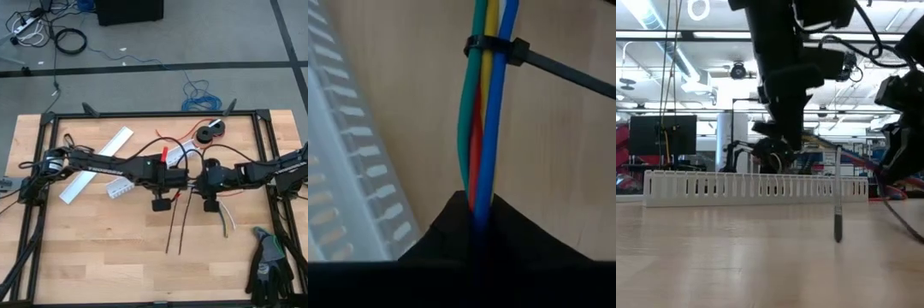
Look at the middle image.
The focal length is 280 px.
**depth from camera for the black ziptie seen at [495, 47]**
That's 9.1 centimeters.

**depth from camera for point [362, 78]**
That's 20.3 centimeters.

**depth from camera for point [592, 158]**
That's 17.1 centimeters.

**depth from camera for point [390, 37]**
That's 19.5 centimeters.

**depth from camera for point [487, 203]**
That's 9.0 centimeters.

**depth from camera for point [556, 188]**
That's 17.7 centimeters.

